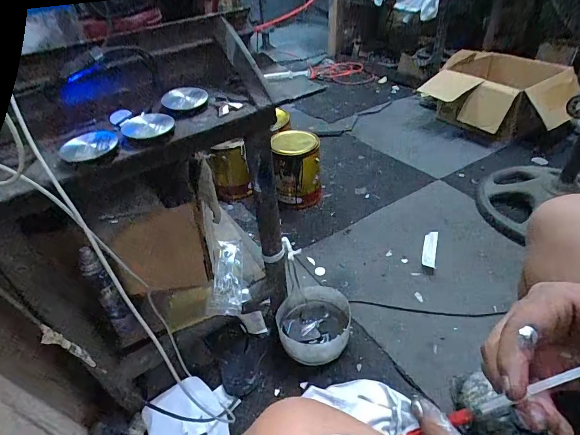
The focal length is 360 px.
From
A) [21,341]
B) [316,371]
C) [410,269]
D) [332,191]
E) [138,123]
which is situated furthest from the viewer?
[332,191]

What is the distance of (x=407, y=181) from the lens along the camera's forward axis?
1350 mm

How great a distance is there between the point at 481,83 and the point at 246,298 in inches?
51.64

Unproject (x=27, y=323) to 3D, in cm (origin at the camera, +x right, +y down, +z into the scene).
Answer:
(-41.5, 16.7, 57.0)

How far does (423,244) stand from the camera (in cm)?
101.3

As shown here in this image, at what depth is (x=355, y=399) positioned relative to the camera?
671 mm

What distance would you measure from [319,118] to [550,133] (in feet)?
2.810

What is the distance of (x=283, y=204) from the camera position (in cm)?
111.7

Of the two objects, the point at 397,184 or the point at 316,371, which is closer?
the point at 316,371

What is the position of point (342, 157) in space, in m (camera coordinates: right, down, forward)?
(0.193, -0.218, 1.324)

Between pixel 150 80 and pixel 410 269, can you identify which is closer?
pixel 150 80

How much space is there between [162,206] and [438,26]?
7.458 ft

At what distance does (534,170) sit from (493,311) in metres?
0.642

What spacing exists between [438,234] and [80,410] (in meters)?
0.931

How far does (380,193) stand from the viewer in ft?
3.972

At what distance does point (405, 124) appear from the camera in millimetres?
1586

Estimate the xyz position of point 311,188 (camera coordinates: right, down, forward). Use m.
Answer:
(0.067, -0.091, 1.135)

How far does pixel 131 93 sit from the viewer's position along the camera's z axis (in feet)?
1.457

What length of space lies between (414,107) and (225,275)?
4.052 ft

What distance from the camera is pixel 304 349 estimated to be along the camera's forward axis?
28.47 inches

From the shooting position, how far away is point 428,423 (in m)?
0.217

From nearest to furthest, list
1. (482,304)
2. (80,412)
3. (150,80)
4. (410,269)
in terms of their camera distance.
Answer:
(150,80), (80,412), (482,304), (410,269)

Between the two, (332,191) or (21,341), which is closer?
(21,341)
